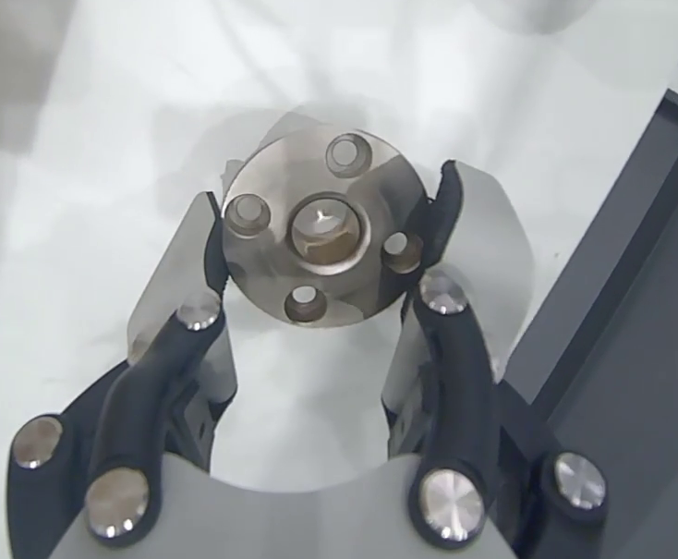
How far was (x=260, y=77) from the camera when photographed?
0.401ft

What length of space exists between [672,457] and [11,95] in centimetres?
63.1

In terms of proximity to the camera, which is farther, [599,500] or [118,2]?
[118,2]

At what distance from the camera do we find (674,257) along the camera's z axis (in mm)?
403

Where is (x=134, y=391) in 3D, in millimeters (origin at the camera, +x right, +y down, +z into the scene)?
(-35, 19, 75)

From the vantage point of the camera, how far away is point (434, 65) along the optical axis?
12.6 centimetres

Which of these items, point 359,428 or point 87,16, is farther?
point 359,428

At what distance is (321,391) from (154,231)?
83 mm

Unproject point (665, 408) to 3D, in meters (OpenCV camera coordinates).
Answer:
(0.322, 0.128, 0.466)

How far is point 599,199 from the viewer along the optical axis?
0.494ft

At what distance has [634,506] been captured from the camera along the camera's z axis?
51.2 centimetres

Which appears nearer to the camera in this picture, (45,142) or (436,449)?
(436,449)

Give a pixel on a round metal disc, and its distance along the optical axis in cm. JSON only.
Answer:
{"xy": [325, 228], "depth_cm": 10.9}

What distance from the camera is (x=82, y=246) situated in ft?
0.452

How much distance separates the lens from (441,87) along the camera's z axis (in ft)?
0.424

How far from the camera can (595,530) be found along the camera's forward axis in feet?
0.239
